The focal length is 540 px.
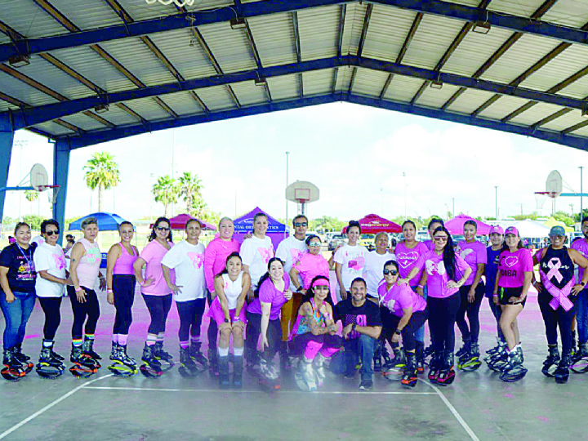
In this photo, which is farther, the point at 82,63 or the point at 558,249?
the point at 82,63

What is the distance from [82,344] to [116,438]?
235cm

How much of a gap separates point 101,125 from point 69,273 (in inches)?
600

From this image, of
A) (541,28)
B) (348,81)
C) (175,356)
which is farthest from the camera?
(348,81)

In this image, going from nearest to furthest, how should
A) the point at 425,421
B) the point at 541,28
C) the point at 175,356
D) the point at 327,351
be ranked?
the point at 425,421 < the point at 327,351 < the point at 175,356 < the point at 541,28

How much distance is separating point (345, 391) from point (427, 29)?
11.1 m

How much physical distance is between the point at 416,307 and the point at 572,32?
9.21 metres

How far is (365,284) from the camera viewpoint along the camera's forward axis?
568 cm

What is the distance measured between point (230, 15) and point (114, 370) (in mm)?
8786

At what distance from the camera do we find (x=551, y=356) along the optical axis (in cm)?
576

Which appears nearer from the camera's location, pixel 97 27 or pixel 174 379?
pixel 174 379

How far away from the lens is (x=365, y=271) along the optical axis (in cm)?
633

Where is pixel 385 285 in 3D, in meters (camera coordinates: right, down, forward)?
(1.01, 0.72, 5.91)

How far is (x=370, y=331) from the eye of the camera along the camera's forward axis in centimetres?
547

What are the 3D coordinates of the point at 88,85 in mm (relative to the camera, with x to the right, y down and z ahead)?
(-5787, -3824, 15691)

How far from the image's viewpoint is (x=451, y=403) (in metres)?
4.74

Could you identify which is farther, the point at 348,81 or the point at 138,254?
the point at 348,81

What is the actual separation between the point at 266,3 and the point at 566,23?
6646mm

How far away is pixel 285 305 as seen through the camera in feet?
18.9

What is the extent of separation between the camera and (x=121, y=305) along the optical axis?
599 cm

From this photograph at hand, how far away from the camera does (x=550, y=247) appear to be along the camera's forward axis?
19.3 ft

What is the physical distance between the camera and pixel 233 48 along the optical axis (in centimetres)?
1484

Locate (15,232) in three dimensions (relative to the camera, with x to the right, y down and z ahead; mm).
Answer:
(-2844, 122, 5747)
